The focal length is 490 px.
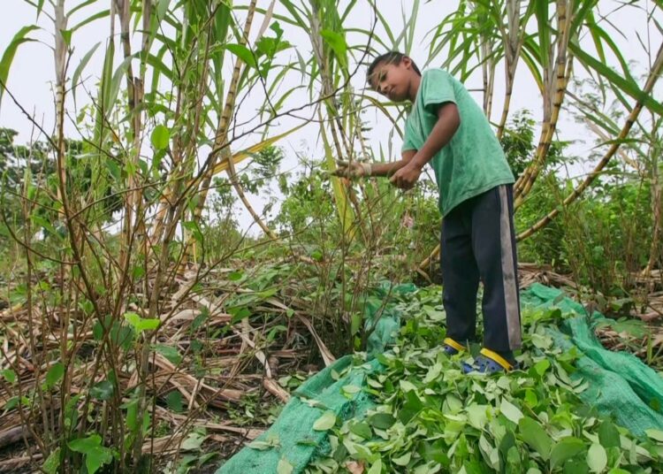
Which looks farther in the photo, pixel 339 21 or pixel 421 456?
pixel 339 21

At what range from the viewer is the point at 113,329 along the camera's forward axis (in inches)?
33.0

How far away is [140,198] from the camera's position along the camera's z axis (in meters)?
0.85

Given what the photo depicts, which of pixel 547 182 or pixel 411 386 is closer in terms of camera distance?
pixel 411 386

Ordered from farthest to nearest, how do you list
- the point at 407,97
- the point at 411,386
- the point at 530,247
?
1. the point at 530,247
2. the point at 407,97
3. the point at 411,386

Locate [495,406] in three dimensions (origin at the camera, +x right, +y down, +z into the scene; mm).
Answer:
(428, 442, 1271)

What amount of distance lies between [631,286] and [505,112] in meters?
0.97

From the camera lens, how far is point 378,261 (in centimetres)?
212

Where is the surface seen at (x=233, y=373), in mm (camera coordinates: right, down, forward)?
(-231, 323, 1152)

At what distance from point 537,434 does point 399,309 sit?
118cm

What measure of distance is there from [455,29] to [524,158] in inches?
165

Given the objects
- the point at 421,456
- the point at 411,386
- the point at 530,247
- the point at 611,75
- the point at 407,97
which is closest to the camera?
the point at 421,456

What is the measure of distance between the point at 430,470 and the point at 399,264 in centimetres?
113

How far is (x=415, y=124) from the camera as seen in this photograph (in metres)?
1.94

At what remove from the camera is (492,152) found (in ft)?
5.77

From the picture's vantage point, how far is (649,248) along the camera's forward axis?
2162mm

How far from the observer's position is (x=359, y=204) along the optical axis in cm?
198

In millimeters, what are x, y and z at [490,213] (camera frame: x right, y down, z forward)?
(550, -81, 1688)

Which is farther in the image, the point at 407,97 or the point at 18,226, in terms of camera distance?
the point at 407,97

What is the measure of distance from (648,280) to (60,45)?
7.57 ft

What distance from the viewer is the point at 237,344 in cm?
186

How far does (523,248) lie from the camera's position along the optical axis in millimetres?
3193

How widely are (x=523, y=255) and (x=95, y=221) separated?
9.16 feet
